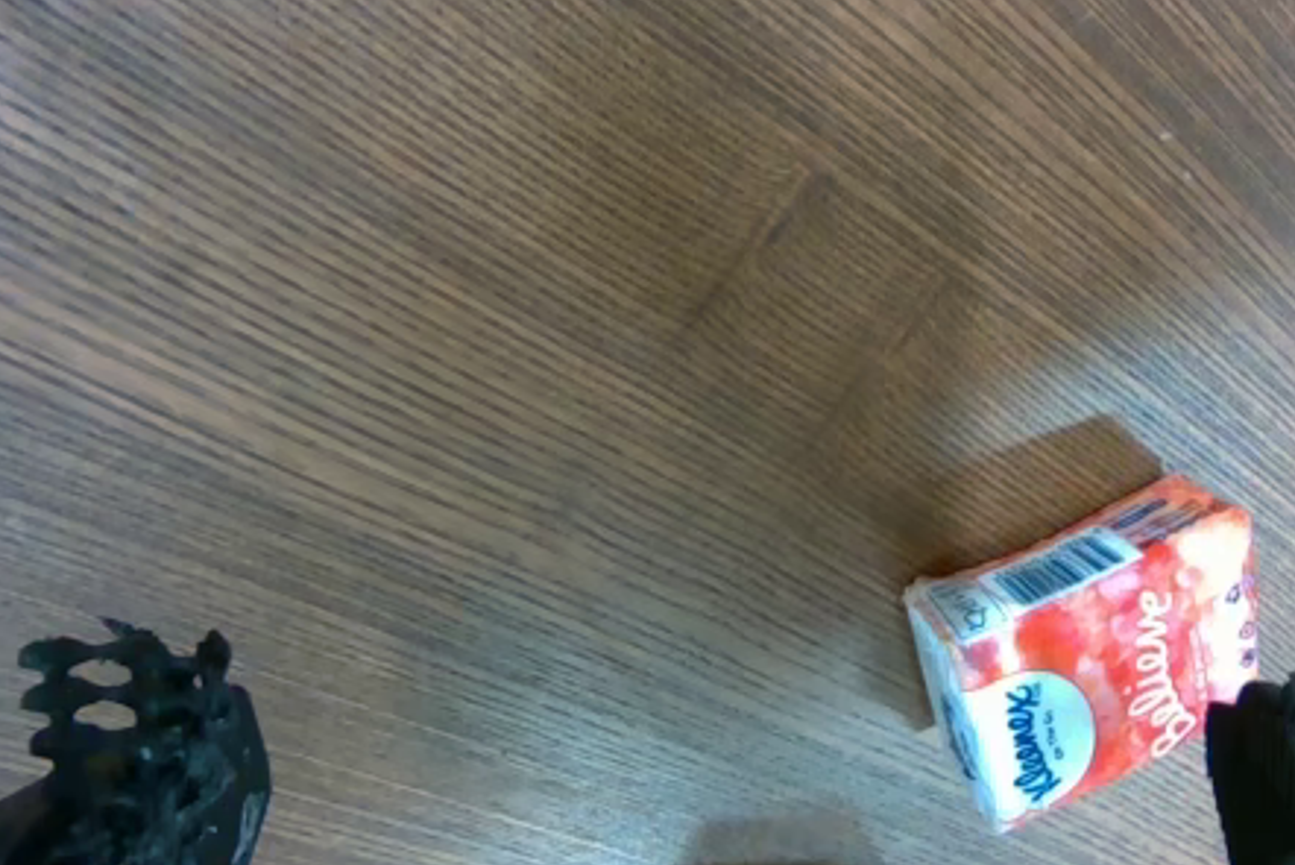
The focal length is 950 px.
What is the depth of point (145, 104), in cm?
13.9
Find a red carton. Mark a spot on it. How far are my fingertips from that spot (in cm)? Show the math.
Where the fingertips would meet: pixel (736, 738), depth ≈ 9.5 cm
Red carton: pixel (1085, 637), depth ≈ 19.5 cm
Ahead = object depth − fingertip depth = 19.5 − 9.5 = 10.0 cm
Right of the fingertips ≈ 7.1 cm
Down from the fingertips ≈ 1.5 cm
Straight-line distance = √(ahead² + right² + down²) = √(10.0² + 7.1² + 1.5²) = 12.4 cm
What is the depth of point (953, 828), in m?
0.249
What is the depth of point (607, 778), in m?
0.209
